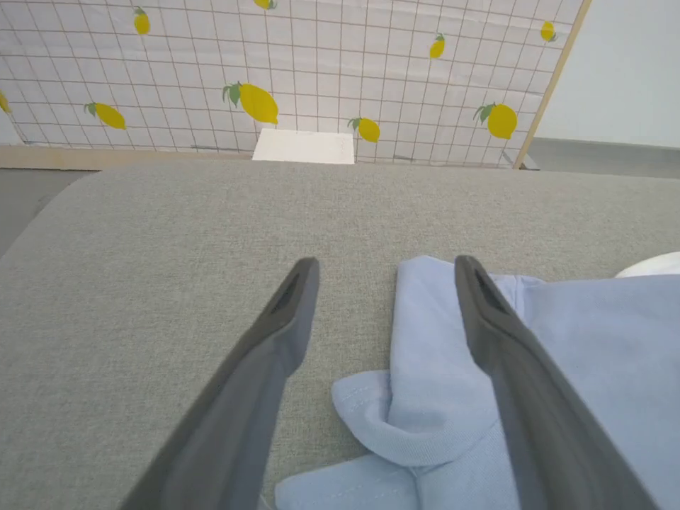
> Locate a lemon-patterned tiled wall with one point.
[275, 70]
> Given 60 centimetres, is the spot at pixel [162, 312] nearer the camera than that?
Yes
